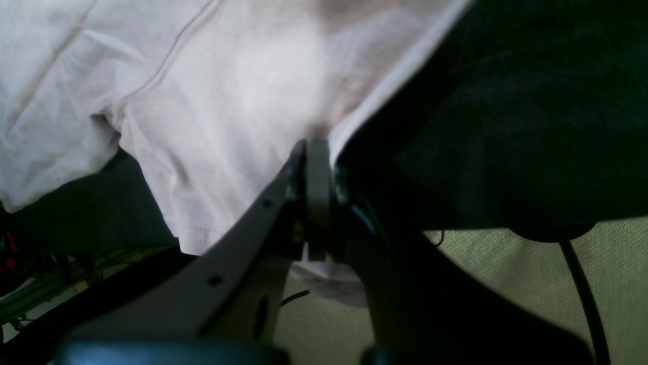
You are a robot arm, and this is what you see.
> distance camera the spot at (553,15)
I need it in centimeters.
7.4 cm
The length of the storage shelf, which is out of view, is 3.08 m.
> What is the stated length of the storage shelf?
3.08 m
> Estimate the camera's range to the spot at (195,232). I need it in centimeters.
15.6 cm
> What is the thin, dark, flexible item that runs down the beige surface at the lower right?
A black cable
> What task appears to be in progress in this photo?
A gripper appears to be handling a piece of pale fabric.
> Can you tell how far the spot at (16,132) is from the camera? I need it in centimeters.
27.5 cm
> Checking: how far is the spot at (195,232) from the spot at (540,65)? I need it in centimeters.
16.7 cm
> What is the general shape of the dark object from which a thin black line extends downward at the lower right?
Rounded
